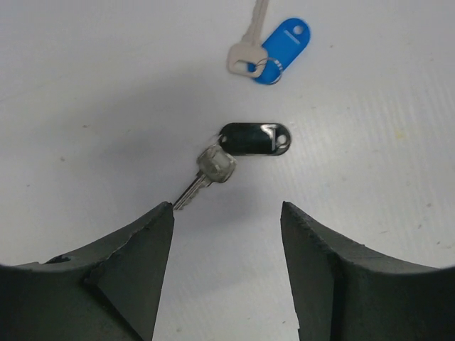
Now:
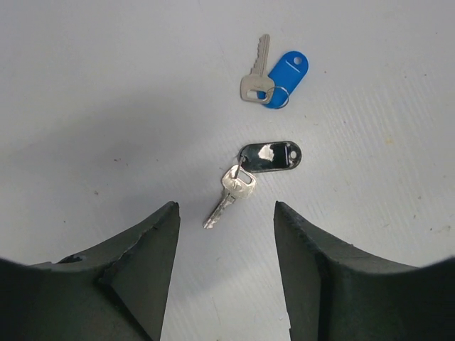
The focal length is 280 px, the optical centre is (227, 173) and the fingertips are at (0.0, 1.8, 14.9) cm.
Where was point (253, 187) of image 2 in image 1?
[232, 171]
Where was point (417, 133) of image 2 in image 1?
[437, 130]
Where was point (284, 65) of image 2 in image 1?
[282, 34]
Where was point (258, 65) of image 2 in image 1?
[251, 31]
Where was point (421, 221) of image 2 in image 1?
[428, 232]
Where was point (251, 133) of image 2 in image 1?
[235, 110]
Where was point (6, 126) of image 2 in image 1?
out of view
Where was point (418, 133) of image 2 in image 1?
[438, 129]
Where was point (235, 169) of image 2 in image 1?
[213, 150]
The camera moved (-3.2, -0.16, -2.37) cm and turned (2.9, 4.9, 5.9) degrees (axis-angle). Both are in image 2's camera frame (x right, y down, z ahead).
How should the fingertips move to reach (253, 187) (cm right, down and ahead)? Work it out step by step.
Same point in image 1: (232, 171)
Lens distortion: small
Corrected for the turn = (232, 171) rotated by (-2.9, -4.9, -5.9) degrees = (209, 186)
Shift in x = 209 - 253 = -44 px
Pixels from centre = 209 - 227 = -18 px
Depth = (focal length * move right - pixels from centre * move ahead) / shift = (280 * (-3.2) - (-18) * (-2.37)) / (-44) = (-896 - 42.66) / (-44) = -938.66 / (-44) = 21.3 cm
Right of the camera = (x - centre x) * depth / focal length = (253 - 227) * 21.3 / 280 = 2.0 cm
Down from the camera = (y - centre y) * depth / focal length = (187 - 173) * 21.3 / 280 = 1.1 cm
Offset = (right, down, depth) - fingertips = (2.0, 1.1, 21.3) - (0.0, 1.8, 14.9) = (2.0, -0.7, 6.4) cm
Would closing now pinch that exact spot? no
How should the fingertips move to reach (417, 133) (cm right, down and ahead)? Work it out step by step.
Same point in image 1: (437, 130)
Lens distortion: small
Corrected for the turn = (437, 130) rotated by (-2.9, -4.9, -5.9) degrees = (396, 128)
Shift in x = 396 - 417 = -21 px
Pixels from centre = 396 - 227 = 169 px
Depth = (focal length * move right - pixels from centre * move ahead) / shift = (280 * (-3.2) - 169 * (-2.37)) / (-21) = (-896 - (-400.53)) / (-21) = -495.47 / (-21) = 23.6 cm
Right of the camera ≈ 16.2 cm
Down from the camera ≈ -3.4 cm
Offset = (right, down, depth) - fingertips = (16.2, -3.4, 23.6) - (0.0, 1.8, 14.9) = (16.2, -5.2, 8.7) cm
Would closing now pinch that exact spot? no
